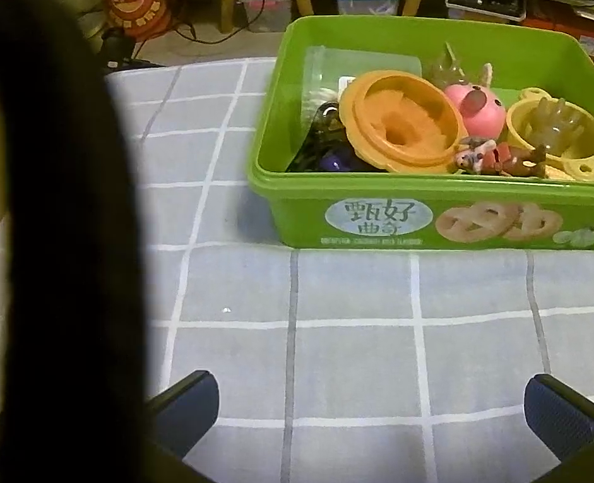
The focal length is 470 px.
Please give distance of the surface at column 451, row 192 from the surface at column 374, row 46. 0.201m
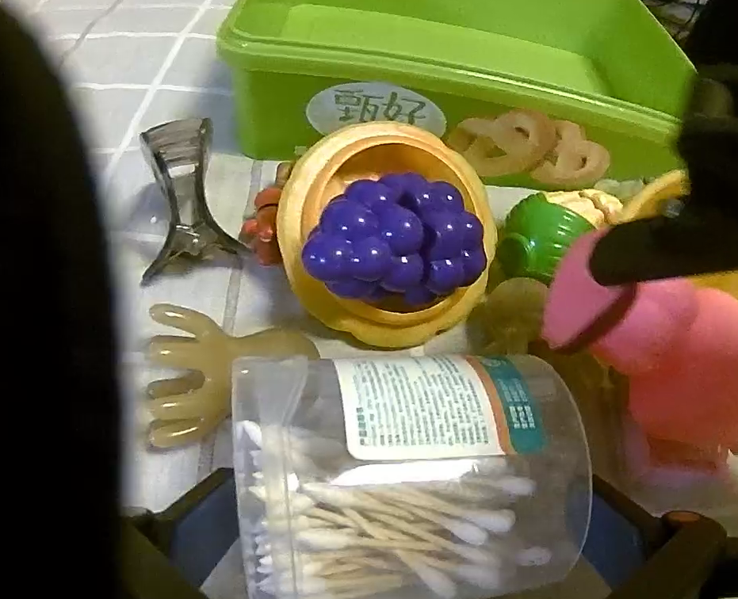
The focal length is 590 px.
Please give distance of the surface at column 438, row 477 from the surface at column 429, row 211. 0.103m
